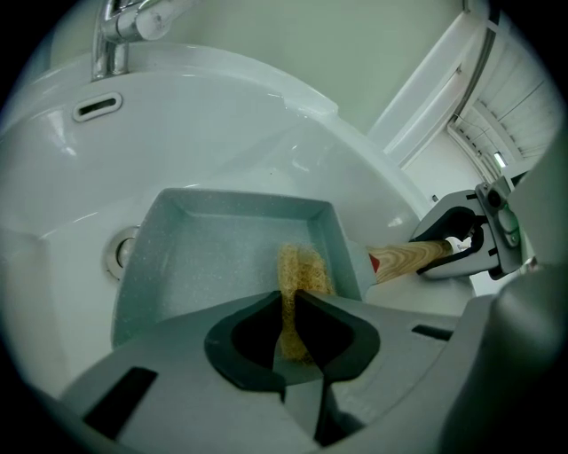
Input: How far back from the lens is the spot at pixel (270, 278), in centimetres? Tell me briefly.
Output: From the viewpoint of this photo, the spot at pixel (270, 278) is 12.8 centimetres away.
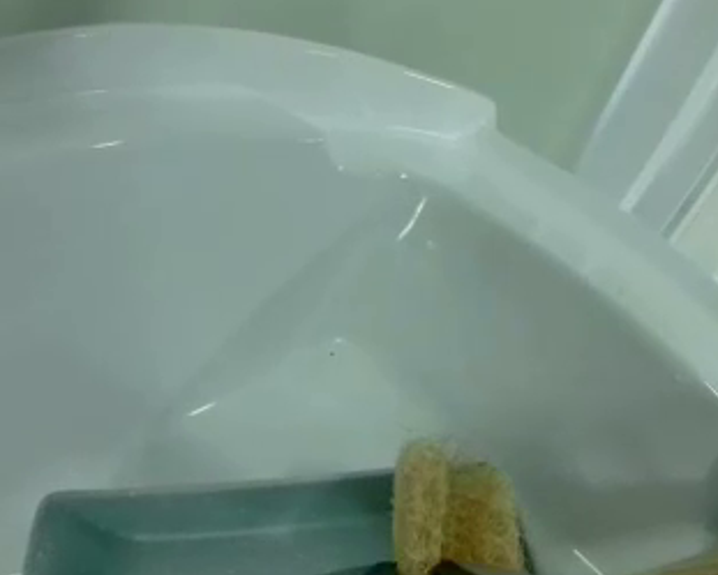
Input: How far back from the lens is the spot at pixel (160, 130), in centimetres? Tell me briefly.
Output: From the viewpoint of this photo, the spot at pixel (160, 130) is 14.4 centimetres away.
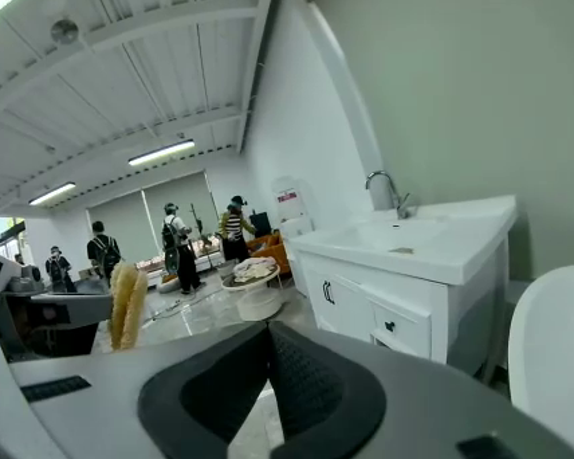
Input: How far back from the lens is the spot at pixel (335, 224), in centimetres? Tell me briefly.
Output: From the viewpoint of this photo, the spot at pixel (335, 224) is 179.5 centimetres away.
